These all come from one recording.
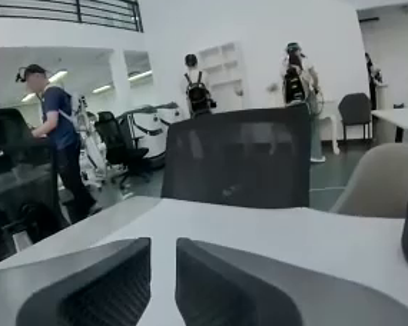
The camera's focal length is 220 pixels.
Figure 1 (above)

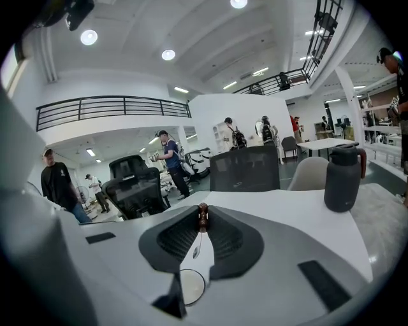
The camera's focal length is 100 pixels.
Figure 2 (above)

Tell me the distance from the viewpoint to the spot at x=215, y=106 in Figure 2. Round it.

357 cm

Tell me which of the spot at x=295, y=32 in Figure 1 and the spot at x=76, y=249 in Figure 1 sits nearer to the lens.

the spot at x=76, y=249 in Figure 1

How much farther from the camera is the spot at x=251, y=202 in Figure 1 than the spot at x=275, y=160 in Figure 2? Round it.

13 cm

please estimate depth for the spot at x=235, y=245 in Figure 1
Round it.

44 cm

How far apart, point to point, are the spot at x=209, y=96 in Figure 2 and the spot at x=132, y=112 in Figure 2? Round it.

305 cm

